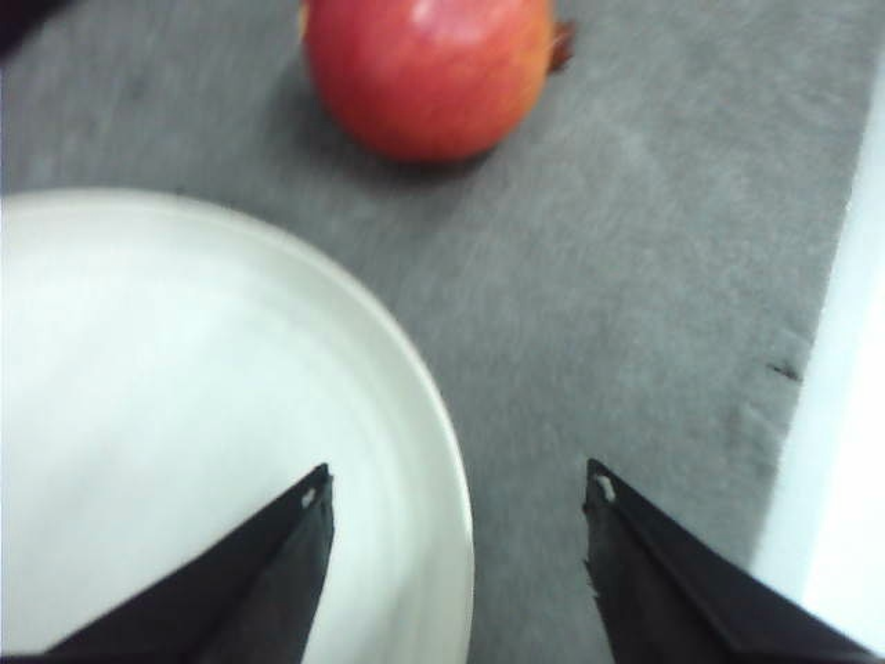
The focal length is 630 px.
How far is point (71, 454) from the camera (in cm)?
17.6
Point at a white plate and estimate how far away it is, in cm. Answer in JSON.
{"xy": [191, 358], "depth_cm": 19.0}
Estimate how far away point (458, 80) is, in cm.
18.2
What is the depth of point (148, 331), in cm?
19.3
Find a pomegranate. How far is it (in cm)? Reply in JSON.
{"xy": [429, 79], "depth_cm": 18.0}
